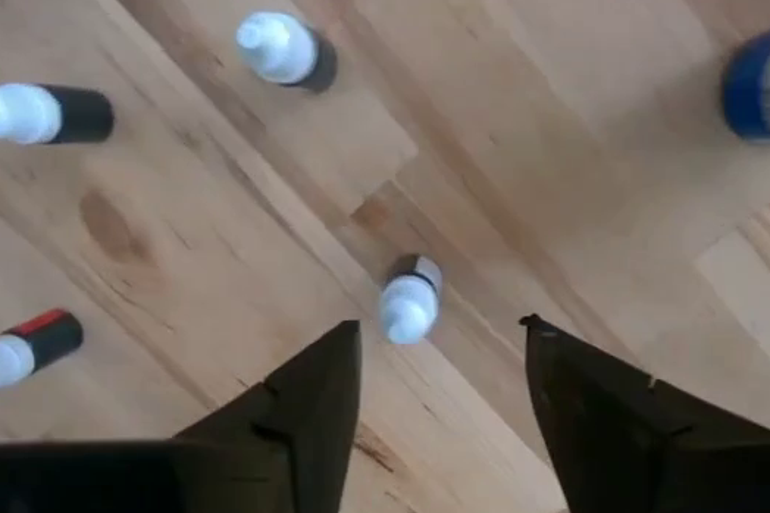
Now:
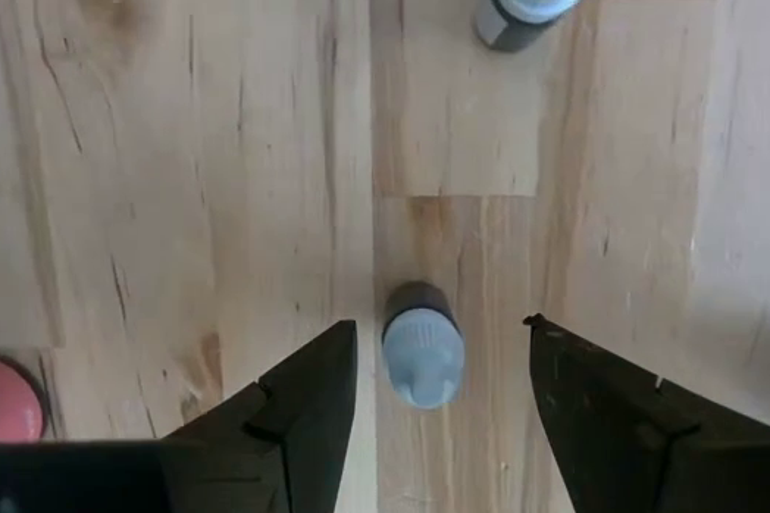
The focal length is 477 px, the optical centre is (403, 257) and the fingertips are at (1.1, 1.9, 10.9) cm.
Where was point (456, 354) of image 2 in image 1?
[422, 294]
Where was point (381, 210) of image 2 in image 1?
[342, 237]
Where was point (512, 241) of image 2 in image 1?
[429, 187]
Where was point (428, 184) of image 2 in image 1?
[354, 199]
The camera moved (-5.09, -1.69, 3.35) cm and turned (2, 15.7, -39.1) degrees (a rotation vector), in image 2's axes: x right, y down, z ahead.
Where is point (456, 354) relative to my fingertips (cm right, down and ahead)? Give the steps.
Same point in image 1: (422, 294)
Lens distortion: small
Corrected for the turn = (422, 294) rotated by (-2, -15.7, 39.1) degrees = (265, 271)
Disparity in x = 265 - 456 = -191 px
Pixels from centre = 265 - 403 = -138 px
Depth = (focal length * move right - pixels from centre * move ahead) / disparity = (477 * (-5.09) - (-138) * 3.35) / (-191) = (-2427.93 - (-462.3)) / (-191) = -1965.63 / (-191) = 10.3 cm
Right of the camera = (x - centre x) * depth / focal length = (456 - 403) * 10.3 / 477 = 1.1 cm
Down from the camera = (y - centre y) * depth / focal length = (354 - 257) * 10.3 / 477 = 2.1 cm
From the fingertips = (right, down, depth) - fingertips = (1.1, 2.1, 10.3) - (1.1, 1.9, 10.9) = (0.0, 0.2, -0.6) cm
Would closing now pinch that exact spot? yes
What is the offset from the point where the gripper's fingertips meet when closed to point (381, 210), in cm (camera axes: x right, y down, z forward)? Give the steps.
Same point in image 1: (342, 237)
Lens distortion: small
Corrected for the turn = (342, 237) rotated by (-2, -15.7, 39.1) degrees = (235, 170)
Disparity in x = 235 - 381 = -146 px
Pixels from centre = 235 - 403 = -168 px
Depth = (focal length * move right - pixels from centre * move ahead) / disparity = (477 * (-5.09) - (-168) * 3.35) / (-146) = (-2427.93 - (-562.8)) / (-146) = -1865.13 / (-146) = 12.8 cm
Right of the camera = (x - centre x) * depth / focal length = (381 - 403) * 12.8 / 477 = -0.6 cm
Down from the camera = (y - centre y) * depth / focal length = (210 - 257) * 12.8 / 477 = -1.3 cm
From the fingertips = (right, down, depth) - fingertips = (-0.6, -1.3, 12.8) - (1.1, 1.9, 10.9) = (-1.7, -3.2, 1.9) cm
Would closing now pinch that exact spot? no
